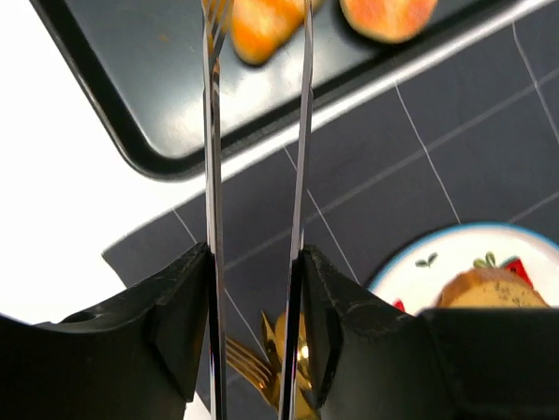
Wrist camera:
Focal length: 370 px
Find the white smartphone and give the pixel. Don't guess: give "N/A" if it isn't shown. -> N/A
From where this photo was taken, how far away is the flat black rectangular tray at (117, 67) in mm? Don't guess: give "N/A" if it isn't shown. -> about 270 millimetres
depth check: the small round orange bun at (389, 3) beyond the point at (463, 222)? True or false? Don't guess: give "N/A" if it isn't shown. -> false
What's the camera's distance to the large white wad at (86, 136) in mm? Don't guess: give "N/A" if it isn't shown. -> N/A
